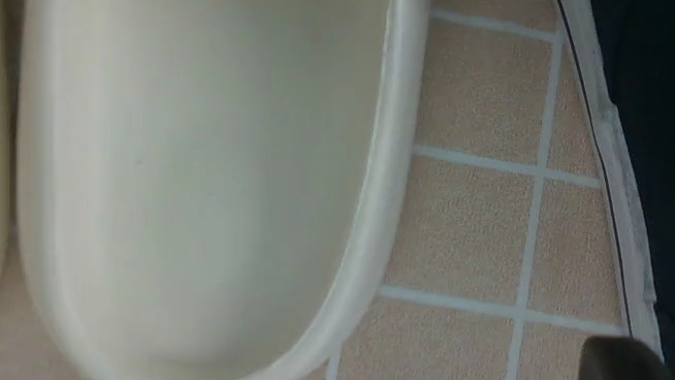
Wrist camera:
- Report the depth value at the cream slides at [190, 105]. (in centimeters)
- 24.0 cm
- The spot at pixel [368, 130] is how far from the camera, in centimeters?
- 22.5 cm
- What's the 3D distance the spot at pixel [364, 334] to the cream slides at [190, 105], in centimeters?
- 7.7 cm
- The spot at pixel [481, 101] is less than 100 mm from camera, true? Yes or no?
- No
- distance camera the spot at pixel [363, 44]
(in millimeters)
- 235 mm
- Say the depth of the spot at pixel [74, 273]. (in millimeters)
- 216 mm
